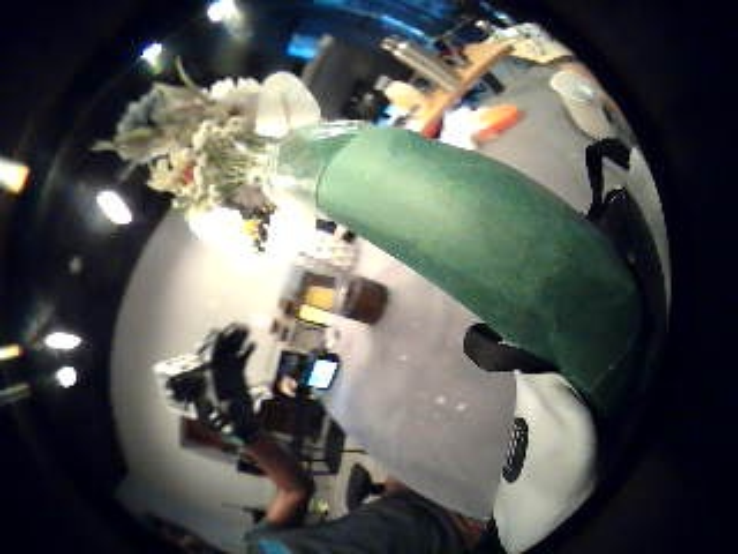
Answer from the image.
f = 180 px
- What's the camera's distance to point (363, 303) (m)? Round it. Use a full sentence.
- From the viewpoint of this photo, point (363, 303) is 0.39 metres away.
